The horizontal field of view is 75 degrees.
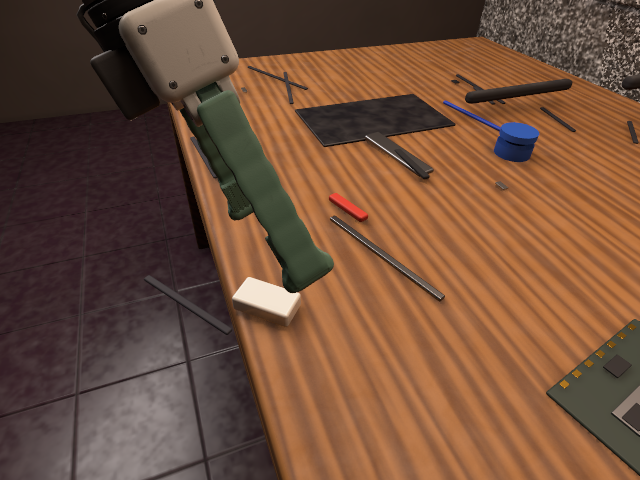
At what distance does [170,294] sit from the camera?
2.065 feet

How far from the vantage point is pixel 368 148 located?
1.01 metres

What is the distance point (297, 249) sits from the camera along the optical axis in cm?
25.4

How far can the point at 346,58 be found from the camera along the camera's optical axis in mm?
1536

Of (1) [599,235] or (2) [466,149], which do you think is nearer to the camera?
(1) [599,235]

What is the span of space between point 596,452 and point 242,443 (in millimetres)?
981

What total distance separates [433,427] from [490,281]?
11.03 inches

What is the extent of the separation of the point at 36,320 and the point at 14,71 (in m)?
1.91

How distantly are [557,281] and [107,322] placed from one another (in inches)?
57.49

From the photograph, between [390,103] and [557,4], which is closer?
[390,103]

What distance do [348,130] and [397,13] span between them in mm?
2702

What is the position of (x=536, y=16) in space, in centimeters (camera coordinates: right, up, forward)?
(93.5, 96.5, 181.6)

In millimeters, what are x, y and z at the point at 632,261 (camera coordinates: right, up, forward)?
(539, -37, 726)

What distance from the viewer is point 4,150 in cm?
247.1

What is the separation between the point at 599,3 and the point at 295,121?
1.31 meters

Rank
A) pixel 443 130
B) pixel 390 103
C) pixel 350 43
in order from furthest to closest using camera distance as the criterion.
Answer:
pixel 350 43, pixel 390 103, pixel 443 130

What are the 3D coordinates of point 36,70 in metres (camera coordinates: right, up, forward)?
(-1.777, 1.062, 2.637)

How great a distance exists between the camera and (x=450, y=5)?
3387 mm

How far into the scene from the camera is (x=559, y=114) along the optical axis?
3.936ft

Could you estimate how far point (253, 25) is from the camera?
2.94m

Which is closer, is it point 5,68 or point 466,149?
point 466,149

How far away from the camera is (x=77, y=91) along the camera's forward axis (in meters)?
2.79

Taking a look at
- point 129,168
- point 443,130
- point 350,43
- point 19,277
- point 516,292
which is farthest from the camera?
point 350,43
